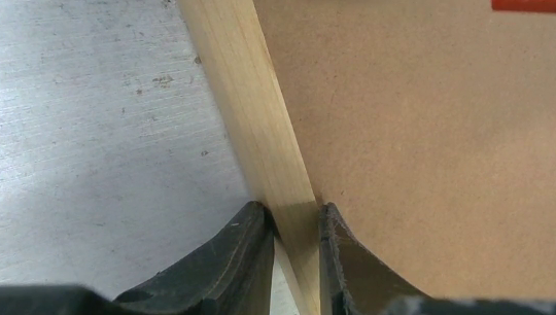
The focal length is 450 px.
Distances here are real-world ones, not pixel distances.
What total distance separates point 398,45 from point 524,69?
69 millimetres

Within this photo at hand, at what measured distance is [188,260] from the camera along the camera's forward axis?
0.09 m

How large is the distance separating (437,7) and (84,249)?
5.51 inches

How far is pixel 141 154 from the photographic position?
13.2 cm

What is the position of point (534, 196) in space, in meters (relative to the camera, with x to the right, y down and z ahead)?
(0.128, 0.019, 0.212)

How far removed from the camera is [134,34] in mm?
122

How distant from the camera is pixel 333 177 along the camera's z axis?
0.16m

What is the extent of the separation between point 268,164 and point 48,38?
6.6 cm

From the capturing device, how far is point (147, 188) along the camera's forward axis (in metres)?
0.14

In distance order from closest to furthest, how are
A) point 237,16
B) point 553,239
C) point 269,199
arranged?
point 237,16 < point 269,199 < point 553,239

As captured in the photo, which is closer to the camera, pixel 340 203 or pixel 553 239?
pixel 340 203

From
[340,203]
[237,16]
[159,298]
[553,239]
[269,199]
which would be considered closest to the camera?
[159,298]

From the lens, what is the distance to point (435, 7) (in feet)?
0.51

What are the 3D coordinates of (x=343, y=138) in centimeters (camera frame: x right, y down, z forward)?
(2.3, -0.7, 15.5)

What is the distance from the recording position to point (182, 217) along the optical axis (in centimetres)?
14.3

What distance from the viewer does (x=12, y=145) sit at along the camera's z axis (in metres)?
0.12

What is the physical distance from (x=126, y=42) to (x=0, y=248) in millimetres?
64

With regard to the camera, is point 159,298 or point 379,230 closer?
point 159,298

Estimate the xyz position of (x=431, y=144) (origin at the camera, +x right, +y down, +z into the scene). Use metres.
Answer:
(0.061, -0.005, 0.173)

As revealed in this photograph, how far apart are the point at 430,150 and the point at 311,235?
6.1 centimetres

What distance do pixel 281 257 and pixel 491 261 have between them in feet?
0.39

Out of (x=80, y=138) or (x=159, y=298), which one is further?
(x=80, y=138)

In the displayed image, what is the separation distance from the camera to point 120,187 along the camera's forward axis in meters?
0.13
